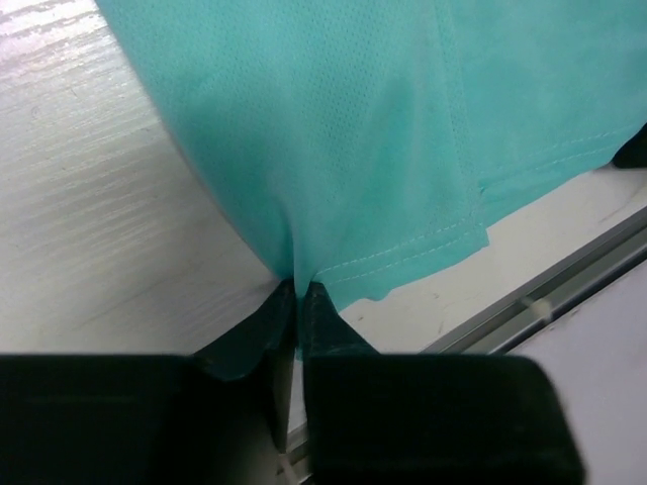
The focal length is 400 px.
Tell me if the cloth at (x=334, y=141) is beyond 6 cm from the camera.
yes
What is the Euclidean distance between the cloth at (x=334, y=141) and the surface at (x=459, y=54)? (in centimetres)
5.7 cm
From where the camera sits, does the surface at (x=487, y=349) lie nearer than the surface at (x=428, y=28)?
no
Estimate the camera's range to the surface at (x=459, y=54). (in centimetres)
14.0 cm
